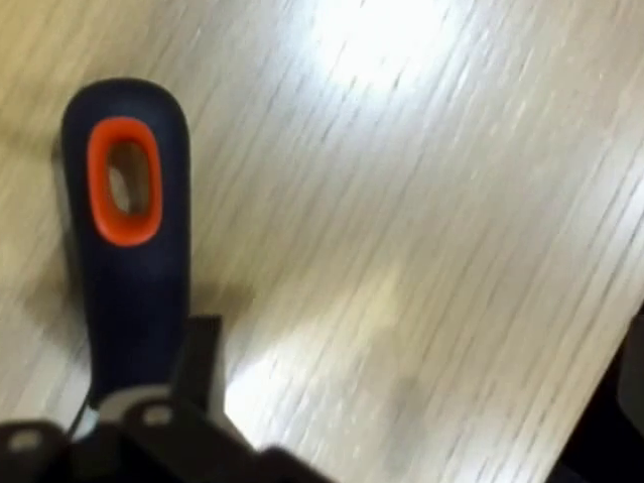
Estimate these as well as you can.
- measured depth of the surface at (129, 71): 24.6 centimeters.
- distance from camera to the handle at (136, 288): 20.1 centimeters.
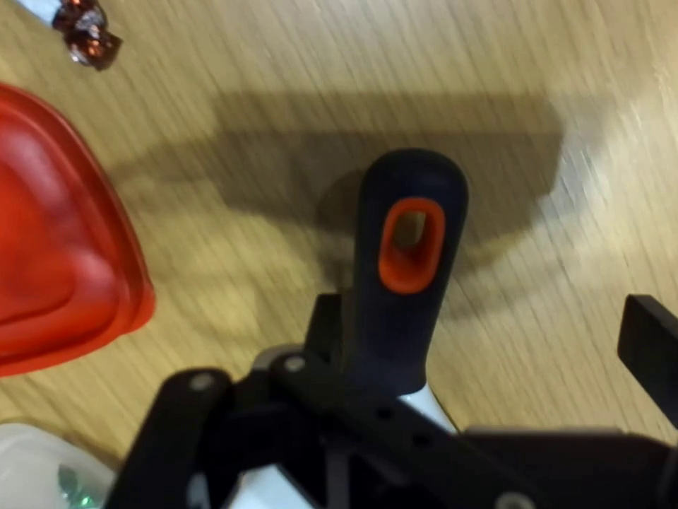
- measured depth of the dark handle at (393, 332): 19.9 centimeters.
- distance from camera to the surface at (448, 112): 19.2 centimeters.
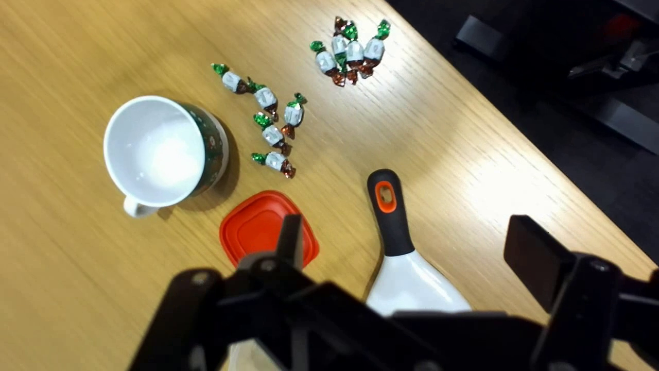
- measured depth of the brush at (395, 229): 43.7 centimeters.
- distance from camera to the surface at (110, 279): 54.9 centimeters.
